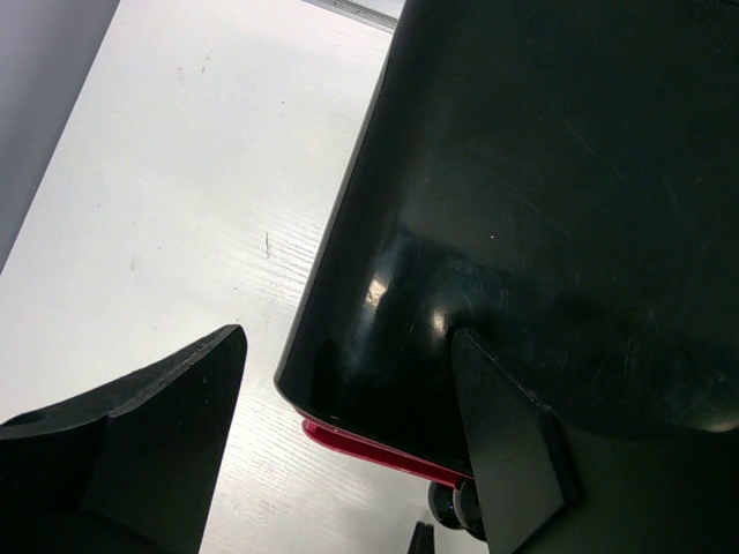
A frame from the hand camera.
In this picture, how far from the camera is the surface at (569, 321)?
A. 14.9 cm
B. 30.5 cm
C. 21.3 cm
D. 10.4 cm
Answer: A
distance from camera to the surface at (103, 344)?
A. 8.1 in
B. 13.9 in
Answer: B
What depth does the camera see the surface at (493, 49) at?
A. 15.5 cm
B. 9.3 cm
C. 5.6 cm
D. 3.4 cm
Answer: A
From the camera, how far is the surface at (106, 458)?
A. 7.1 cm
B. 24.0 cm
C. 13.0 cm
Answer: A
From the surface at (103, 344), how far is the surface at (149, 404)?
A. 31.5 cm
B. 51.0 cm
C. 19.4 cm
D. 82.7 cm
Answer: A
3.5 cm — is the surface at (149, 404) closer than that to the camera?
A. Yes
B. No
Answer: B
